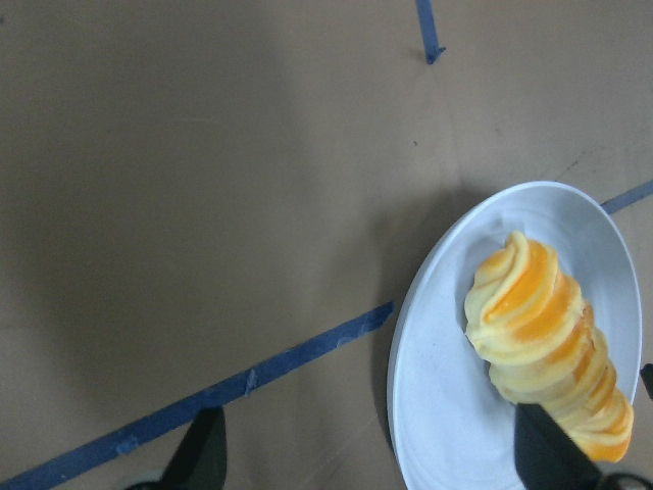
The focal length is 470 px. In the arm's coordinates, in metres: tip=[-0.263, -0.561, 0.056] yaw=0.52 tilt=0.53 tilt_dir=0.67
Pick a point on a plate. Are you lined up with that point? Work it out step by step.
Plate: pixel (452, 424)
Where the gripper would land: (292, 372)
Error right in the picture ≈ 0.094 m
Error up in the picture ≈ -0.043 m
Picture right, in the arm's axes = (cos(yaw), sin(yaw)) = (cos(0.52), sin(0.52)) = (0.868, 0.497)
Picture up, in the arm's axes = (-sin(yaw), cos(yaw)) = (-0.497, 0.868)
Move = error right · picture right + error up · picture up = 0.094 · (0.868, 0.497) + (-0.043) · (-0.497, 0.868) = (0.103, 0.009) m
Target = tip + move = (-0.263, -0.561) + (0.103, 0.009) = (-0.160, -0.552) m
Distance to move = √(0.103² + 0.009²) = 0.103 m
Lined up (within 0.02 m)? 0.103 ≥ 0.02, so no
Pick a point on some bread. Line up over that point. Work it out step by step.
Bread: pixel (532, 326)
Where the gripper would land: (292, 372)
Error right in the picture ≈ 0.106 m
Error up in the picture ≈ 0.016 m
Picture right, in the arm's axes = (cos(yaw), sin(yaw)) = (cos(0.52), sin(0.52)) = (0.868, 0.497)
Picture up, in the arm's axes = (-sin(yaw), cos(yaw)) = (-0.497, 0.868)
Move = error right · picture right + error up · picture up = 0.106 · (0.868, 0.497) + 0.016 · (-0.497, 0.868) = (0.084, 0.067) m
Target = tip + move = (-0.263, -0.561) + (0.084, 0.067) = (-0.179, -0.494) m
Distance to move = √(0.084² + 0.067²) = 0.107 m
Lined up before moving (within 0.02 m)? 0.107 ≥ 0.02, so no
